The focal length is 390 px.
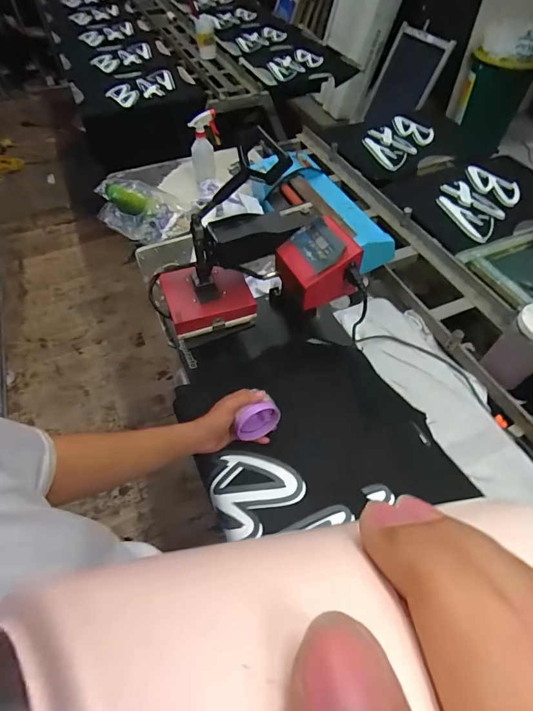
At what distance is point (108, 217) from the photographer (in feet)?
4.116

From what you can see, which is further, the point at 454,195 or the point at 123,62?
the point at 123,62

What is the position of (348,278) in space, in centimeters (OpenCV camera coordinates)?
(14.6, -13.8, 70.4)

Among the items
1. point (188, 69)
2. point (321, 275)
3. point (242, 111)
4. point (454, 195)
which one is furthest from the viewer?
point (188, 69)

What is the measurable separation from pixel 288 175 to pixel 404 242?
404 millimetres

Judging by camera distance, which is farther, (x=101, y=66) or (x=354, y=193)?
(x=101, y=66)

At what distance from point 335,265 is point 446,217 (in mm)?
816

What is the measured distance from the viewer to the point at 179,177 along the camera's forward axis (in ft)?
4.689

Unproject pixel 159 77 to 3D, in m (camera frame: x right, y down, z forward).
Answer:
(-0.501, -1.299, 1.838)

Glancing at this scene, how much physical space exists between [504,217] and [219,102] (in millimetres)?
1362

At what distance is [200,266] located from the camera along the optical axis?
750mm

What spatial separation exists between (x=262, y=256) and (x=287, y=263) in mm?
53

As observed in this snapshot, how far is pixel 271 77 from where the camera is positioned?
1.976m

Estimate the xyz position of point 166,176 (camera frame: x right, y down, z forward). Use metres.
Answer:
(-0.351, -0.630, 1.387)

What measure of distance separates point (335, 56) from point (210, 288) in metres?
1.961

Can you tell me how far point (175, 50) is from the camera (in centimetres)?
223.7

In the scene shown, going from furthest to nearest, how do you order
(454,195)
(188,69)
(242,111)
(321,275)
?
(188,69) > (242,111) > (454,195) > (321,275)

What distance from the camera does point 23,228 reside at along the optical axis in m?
2.450

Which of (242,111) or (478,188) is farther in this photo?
(242,111)

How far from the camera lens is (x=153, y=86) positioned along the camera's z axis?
184.3cm

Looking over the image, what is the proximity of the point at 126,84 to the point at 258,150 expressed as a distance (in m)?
0.868

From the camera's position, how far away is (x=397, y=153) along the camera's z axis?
150.7cm

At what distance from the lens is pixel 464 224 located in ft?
4.162
